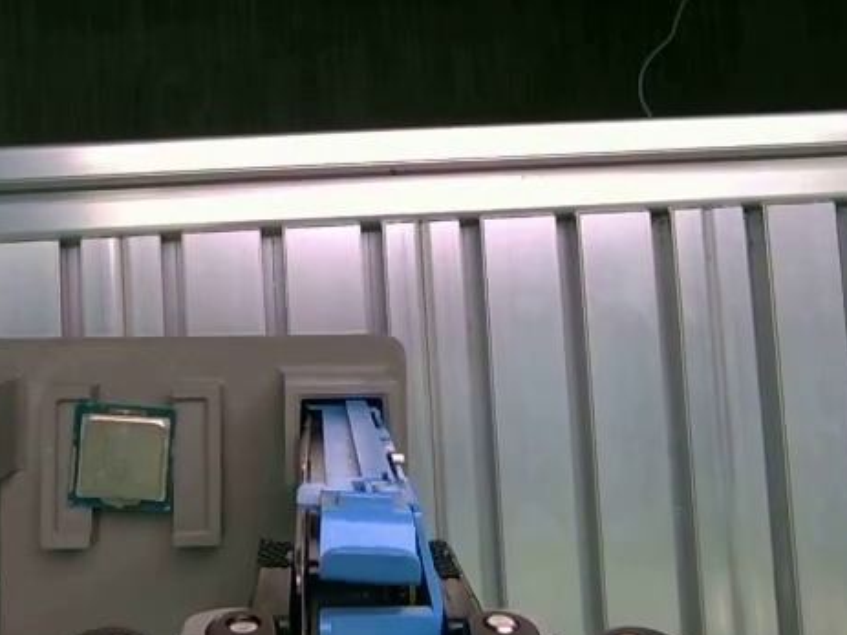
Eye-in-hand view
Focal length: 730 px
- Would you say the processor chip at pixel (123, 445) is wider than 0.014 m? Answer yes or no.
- Yes
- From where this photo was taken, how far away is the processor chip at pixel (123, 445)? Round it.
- 0.27 m
